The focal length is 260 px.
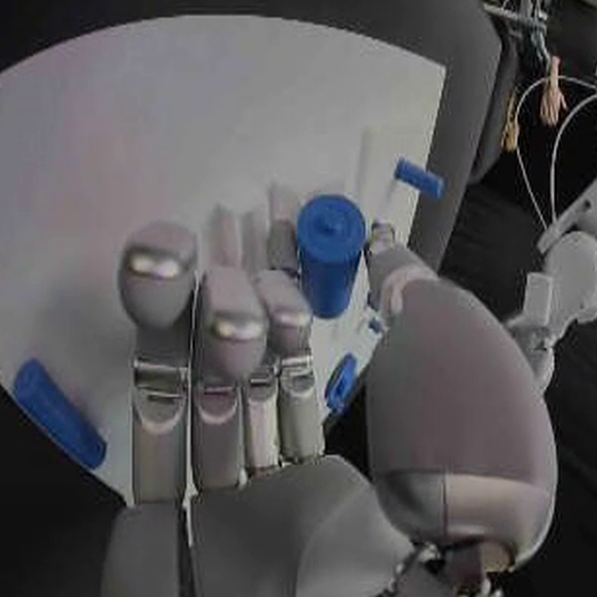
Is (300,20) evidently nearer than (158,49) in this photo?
No

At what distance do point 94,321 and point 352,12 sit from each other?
189 millimetres

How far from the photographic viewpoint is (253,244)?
0.477ft

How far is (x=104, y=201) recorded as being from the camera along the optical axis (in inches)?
3.18

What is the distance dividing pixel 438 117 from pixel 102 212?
1.158 ft

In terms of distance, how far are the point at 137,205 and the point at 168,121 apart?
2.8cm

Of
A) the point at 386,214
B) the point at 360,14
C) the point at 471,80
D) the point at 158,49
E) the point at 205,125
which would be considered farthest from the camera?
the point at 471,80

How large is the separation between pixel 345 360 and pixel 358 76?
0.26m

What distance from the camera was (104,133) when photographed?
0.234ft

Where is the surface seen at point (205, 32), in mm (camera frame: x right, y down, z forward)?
(-38, -82, 79)

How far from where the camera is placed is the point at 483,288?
3.986ft

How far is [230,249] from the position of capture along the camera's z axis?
13.5cm

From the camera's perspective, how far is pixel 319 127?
0.471 ft

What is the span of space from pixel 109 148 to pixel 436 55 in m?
0.30

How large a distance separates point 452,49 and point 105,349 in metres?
0.39

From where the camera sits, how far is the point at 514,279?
1.27 meters

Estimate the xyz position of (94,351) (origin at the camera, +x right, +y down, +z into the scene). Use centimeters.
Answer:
(-9.1, 1.8, 9.7)

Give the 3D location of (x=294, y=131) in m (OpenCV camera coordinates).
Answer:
(-0.003, -0.073, 0.132)

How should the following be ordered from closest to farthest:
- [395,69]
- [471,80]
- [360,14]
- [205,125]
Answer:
[205,125]
[360,14]
[395,69]
[471,80]

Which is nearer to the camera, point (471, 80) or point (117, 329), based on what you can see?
point (117, 329)

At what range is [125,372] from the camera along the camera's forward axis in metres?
0.11

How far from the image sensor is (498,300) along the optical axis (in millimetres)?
1164

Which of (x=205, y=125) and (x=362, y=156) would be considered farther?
(x=362, y=156)
